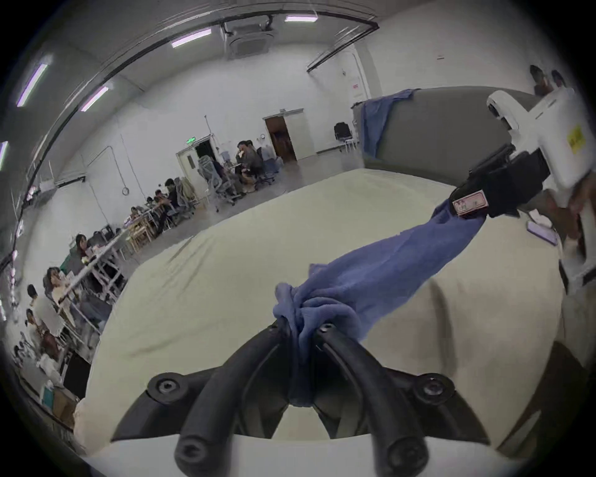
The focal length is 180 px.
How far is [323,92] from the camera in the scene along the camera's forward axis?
5.81 metres

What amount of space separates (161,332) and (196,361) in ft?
0.73

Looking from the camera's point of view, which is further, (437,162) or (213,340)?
(437,162)

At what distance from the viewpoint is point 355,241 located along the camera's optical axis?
547 millimetres

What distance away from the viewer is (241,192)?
3.96m

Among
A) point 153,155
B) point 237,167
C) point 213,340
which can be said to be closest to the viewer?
point 213,340

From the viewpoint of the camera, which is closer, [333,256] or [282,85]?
[333,256]

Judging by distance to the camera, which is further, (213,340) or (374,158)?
(374,158)

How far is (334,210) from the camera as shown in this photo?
0.79 metres

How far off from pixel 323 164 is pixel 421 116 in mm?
4493

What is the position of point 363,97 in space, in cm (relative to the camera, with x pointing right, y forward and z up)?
(273.9, 562.1, 598.2)

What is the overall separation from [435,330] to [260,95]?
303.51 inches

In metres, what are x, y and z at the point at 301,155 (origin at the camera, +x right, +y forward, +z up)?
(0.129, 6.842, 3.458)

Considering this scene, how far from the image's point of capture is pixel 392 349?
0.25 metres

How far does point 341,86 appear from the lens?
19.195ft

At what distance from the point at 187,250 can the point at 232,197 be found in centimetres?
317.4

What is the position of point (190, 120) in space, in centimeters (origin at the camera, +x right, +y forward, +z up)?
(-397.7, 475.0, 438.0)

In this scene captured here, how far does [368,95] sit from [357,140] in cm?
232.7

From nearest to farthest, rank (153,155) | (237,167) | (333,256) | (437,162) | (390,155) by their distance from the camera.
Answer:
(333,256)
(437,162)
(390,155)
(237,167)
(153,155)

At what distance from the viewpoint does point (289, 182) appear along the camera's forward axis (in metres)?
4.00

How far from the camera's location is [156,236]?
12.711ft

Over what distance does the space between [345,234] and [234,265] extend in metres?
0.42

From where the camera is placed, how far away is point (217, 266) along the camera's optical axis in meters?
0.66
